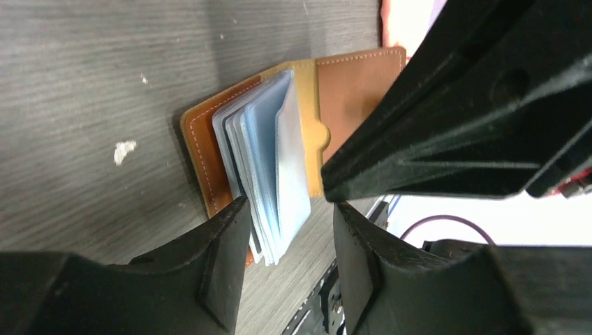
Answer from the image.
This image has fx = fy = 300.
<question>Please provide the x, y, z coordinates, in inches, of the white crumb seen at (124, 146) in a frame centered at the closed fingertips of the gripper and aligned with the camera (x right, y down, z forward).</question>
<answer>(-2.4, -1.0, -1.6)</answer>
